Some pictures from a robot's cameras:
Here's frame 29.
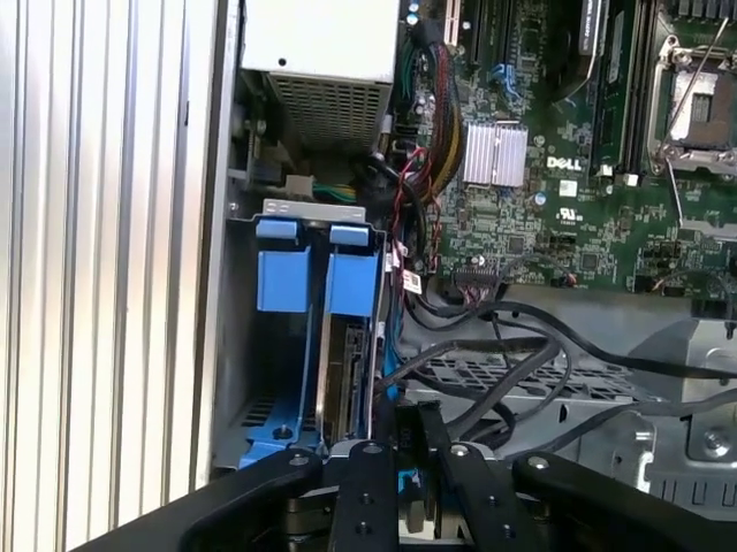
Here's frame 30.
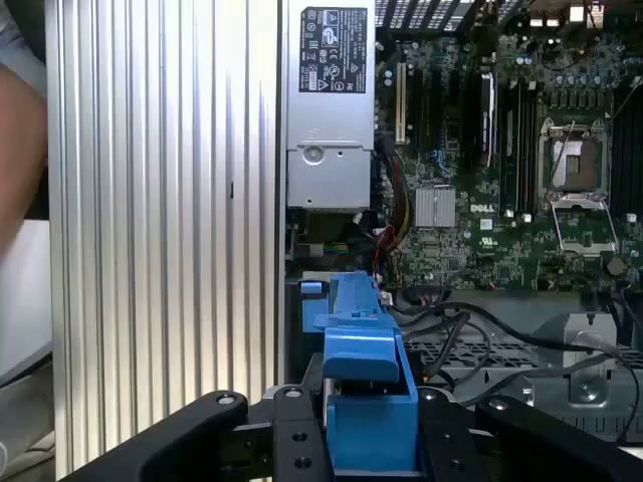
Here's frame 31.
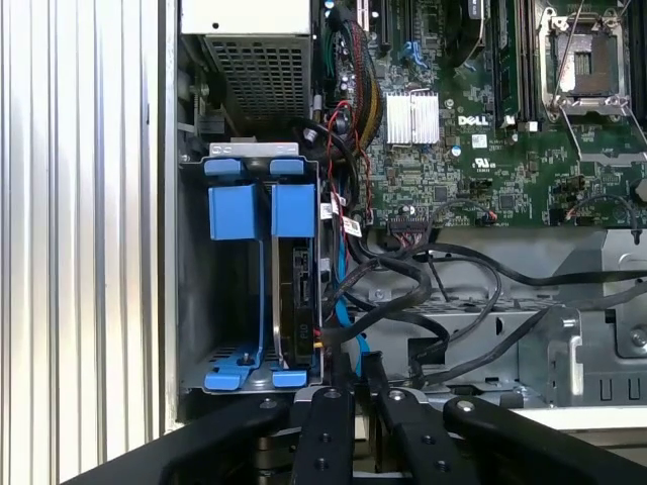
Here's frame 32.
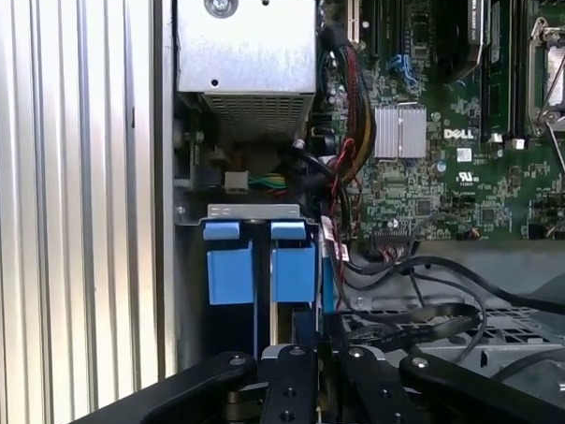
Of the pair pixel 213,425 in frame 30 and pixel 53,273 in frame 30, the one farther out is pixel 53,273 in frame 30.
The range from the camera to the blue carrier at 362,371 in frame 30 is 10.2cm.
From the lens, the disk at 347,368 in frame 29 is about 20.7cm away.
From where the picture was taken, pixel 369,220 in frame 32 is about 31.7cm away.
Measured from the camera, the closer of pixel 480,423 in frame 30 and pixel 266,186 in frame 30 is pixel 480,423 in frame 30.
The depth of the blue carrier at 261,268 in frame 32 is 19.4cm.
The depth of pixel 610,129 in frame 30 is 43.8cm.
